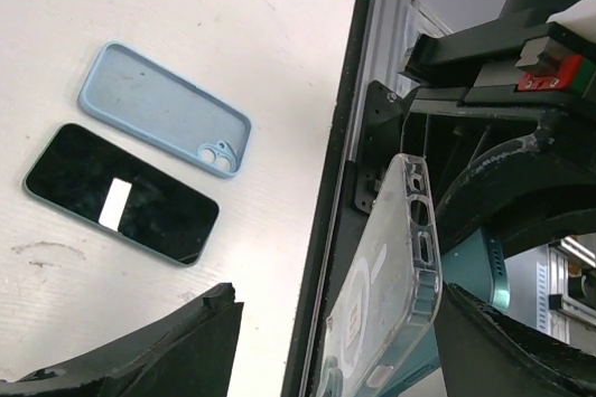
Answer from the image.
**Question:** Considering only the image's vertical axis, to reach the black phone located at (x=84, y=176), which way does the blue case located at (x=129, y=92) need to move?
**Answer:** down

**Question:** Say left or right: where is the blue case located at (x=129, y=92) relative to the gripper in the picture?
**Answer:** left

**Question:** Should the black phone located at (x=84, y=176) be moved right or left so that it lands in the horizontal middle of the photo?
**Answer:** right

**Question:** Picture the gripper moving 30 inches forward the way it points: would its fingertips end up short of the blue case located at (x=129, y=92)?
**Answer:** No.

